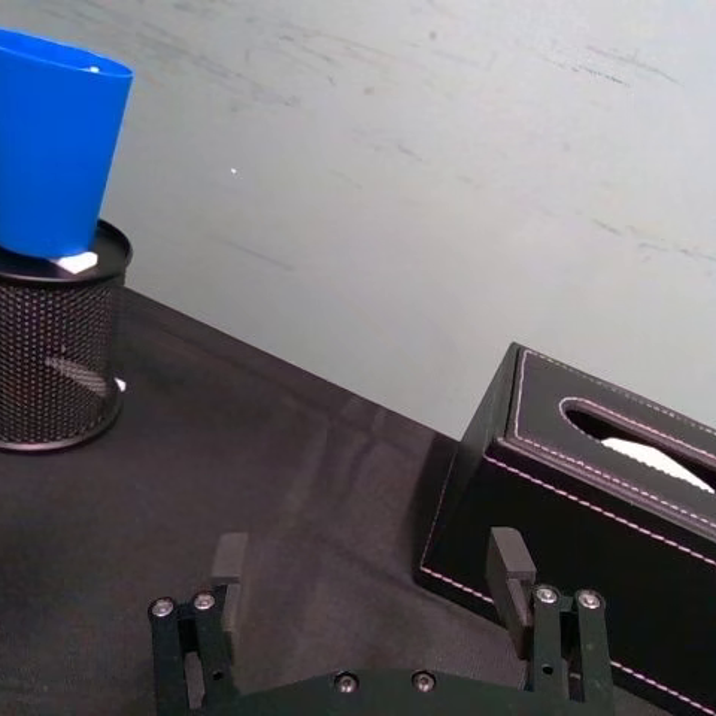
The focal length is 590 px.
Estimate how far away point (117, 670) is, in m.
0.22
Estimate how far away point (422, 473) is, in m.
0.38
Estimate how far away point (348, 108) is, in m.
0.65
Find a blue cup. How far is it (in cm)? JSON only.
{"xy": [49, 100], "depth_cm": 21.7}
